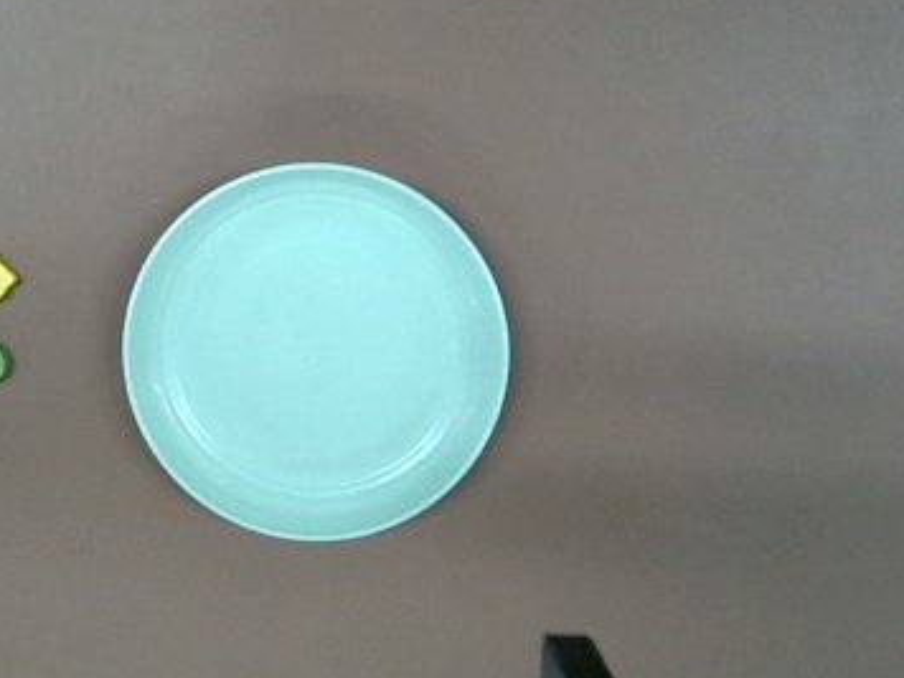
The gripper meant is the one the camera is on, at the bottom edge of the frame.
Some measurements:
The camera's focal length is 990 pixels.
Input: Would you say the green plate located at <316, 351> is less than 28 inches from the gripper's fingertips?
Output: yes
